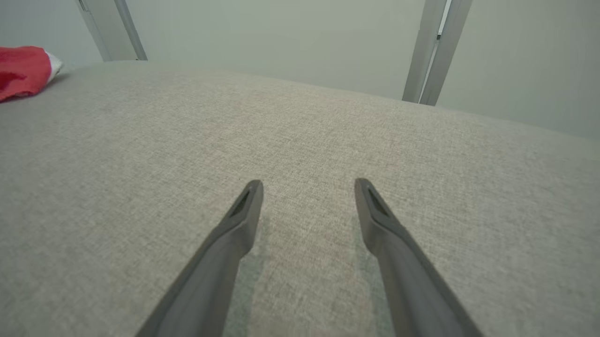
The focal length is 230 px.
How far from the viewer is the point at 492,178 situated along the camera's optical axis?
0.139 m

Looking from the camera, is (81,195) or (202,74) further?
(202,74)

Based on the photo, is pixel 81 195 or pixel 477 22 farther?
pixel 477 22

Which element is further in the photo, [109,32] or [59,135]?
[109,32]

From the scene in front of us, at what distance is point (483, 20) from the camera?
0.383m

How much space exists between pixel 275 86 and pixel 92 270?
237 millimetres

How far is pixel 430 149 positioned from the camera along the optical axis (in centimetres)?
16.5

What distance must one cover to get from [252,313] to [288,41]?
2.017ft

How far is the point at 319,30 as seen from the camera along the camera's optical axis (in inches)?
20.57

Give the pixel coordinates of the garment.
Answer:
(23, 69)

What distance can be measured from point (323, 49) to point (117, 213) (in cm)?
54.5

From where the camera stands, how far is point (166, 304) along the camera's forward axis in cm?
5.6

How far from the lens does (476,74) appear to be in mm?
434

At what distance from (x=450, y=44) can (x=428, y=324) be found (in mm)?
531

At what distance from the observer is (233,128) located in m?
0.191

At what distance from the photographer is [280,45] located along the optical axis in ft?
1.950

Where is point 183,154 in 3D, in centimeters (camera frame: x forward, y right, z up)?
(16.5, -8.2, 1.0)

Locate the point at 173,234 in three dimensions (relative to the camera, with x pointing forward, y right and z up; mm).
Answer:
(115, -63, -34)
